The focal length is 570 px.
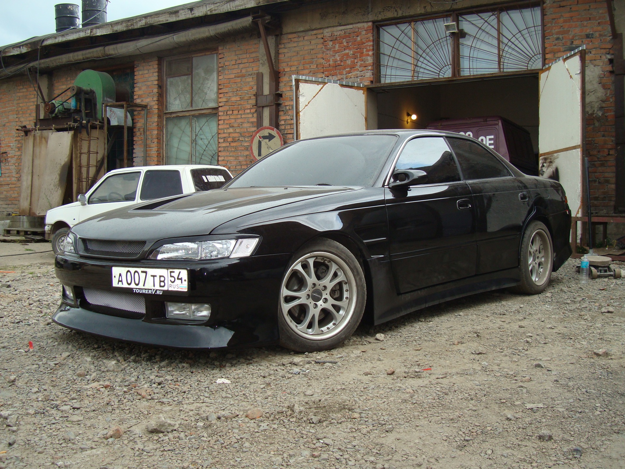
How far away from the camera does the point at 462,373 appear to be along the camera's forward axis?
9.92ft

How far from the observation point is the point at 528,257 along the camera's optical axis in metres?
5.00

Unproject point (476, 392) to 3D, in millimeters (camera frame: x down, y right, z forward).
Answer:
(752, 780, 2727)

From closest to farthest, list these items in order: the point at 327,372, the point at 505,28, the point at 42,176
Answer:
the point at 327,372 < the point at 505,28 < the point at 42,176

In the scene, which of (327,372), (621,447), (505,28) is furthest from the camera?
(505,28)

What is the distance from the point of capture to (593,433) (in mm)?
2262

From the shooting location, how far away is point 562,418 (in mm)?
2406

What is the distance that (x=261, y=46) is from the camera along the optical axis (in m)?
11.6

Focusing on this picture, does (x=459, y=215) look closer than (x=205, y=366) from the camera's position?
No

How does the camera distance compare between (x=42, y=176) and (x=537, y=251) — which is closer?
(x=537, y=251)

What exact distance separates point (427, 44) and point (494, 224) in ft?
21.1

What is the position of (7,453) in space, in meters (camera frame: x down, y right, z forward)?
(0.82, -1.14, 2.15)

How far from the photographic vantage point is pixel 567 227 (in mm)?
5641

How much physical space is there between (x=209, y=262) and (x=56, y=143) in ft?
39.2

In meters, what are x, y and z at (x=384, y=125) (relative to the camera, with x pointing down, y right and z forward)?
(-2.38, 1.58, 12.59)

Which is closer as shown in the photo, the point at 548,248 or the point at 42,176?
the point at 548,248

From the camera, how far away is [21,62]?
15.7 metres

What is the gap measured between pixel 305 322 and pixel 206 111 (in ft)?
33.5

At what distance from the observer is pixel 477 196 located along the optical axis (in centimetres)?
452

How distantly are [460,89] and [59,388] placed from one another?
18.8 metres

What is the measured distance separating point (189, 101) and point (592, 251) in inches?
364

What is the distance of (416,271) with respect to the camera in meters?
3.90

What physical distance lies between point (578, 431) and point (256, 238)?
1.76 m
